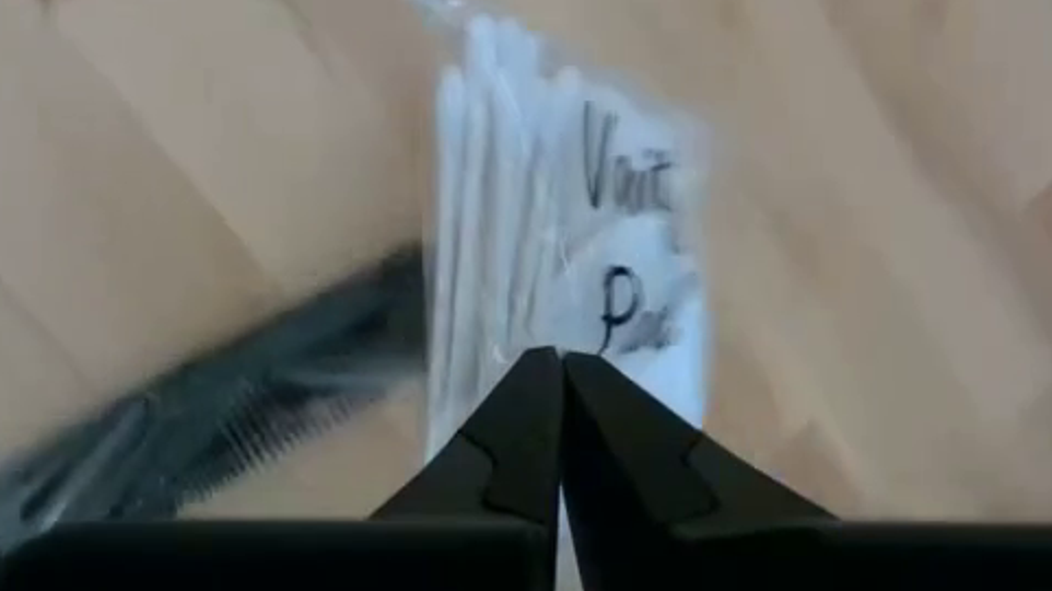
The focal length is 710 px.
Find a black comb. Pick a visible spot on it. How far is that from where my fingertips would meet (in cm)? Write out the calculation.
Where the fingertips would meet: pixel (560, 374), depth ~ 10.9 cm
Black comb: pixel (167, 436), depth ~ 15.5 cm
Forward = object depth - fingertip depth = 15.5 - 10.9 = 4.6 cm
Right of the fingertips ~ -8.2 cm
Down from the fingertips ~ 2.2 cm
Straight-line distance = sqrt(forward**2 + right**2 + down**2) = sqrt(4.6**2 + (-8.2)**2 + 2.2**2) = 9.7 cm
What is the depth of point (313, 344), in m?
0.161
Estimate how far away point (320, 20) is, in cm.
15.8
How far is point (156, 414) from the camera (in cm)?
15.6
